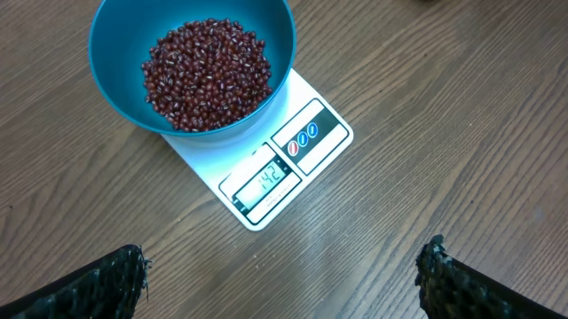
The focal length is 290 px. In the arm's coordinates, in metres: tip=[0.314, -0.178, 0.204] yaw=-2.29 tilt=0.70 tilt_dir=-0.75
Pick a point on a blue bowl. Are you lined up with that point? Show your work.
Blue bowl: pixel (133, 21)
Going straight down, the gripper lands at: (278, 241)
Offset right in the image ~ -0.139 m
Offset up in the image ~ 0.198 m
Image right, in the arm's axes = (cos(yaw), sin(yaw)) = (cos(-2.29), sin(-2.29)) = (-0.659, -0.752)
Image up, in the arm's axes = (-sin(yaw), cos(yaw)) = (0.752, -0.659)
Move = offset right * image right + offset up * image up = -0.139 * (-0.659, -0.752) + 0.198 * (0.752, -0.659) = (0.240, -0.026) m
New position = tip + move = (0.314, -0.178) + (0.240, -0.026) = (0.554, -0.204) m
Length of the move = sqrt(0.240**2 + (-0.026)**2) = 0.241 m
Lined up (within 0.02 m)? 0.241 >= 0.02, so no
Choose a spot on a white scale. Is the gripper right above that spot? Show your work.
White scale: pixel (259, 167)
Going straight down, the gripper lands at: (278, 241)
Offset right in the image ~ -0.021 m
Offset up in the image ~ 0.074 m
Image right, in the arm's axes = (cos(yaw), sin(yaw)) = (cos(-2.29), sin(-2.29)) = (-0.659, -0.752)
Image up, in the arm's axes = (-sin(yaw), cos(yaw)) = (0.752, -0.659)
Move = offset right * image right + offset up * image up = -0.021 * (-0.659, -0.752) + 0.074 * (0.752, -0.659) = (0.069, -0.033) m
New position = tip + move = (0.314, -0.178) + (0.069, -0.033) = (0.383, -0.211) m
Length of the move = sqrt(0.069**2 + (-0.033)**2) = 0.076 m
Lined up (within 0.02 m)? 0.076 >= 0.02, so no
